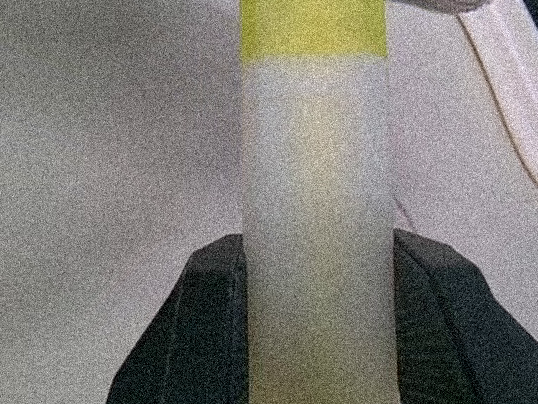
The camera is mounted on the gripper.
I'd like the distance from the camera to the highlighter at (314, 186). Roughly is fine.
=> I'd say 0.09 meters.
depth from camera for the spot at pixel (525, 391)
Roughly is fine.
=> About 0.06 meters.
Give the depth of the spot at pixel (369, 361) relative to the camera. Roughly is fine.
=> I'd estimate 0.08 meters.
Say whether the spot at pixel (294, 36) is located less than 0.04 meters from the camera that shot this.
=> No.
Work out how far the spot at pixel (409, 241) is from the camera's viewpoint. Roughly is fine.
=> I'd say 0.09 meters.
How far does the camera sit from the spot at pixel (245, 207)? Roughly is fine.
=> The spot at pixel (245, 207) sits about 0.09 meters away.
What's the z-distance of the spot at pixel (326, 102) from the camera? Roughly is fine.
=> It's about 0.09 meters away.
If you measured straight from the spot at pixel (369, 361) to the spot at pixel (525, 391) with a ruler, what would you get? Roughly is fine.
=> Just about 0.03 meters.
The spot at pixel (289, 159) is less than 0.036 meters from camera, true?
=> No.
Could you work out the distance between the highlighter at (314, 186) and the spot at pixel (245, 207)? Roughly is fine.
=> It's about 0.01 meters.
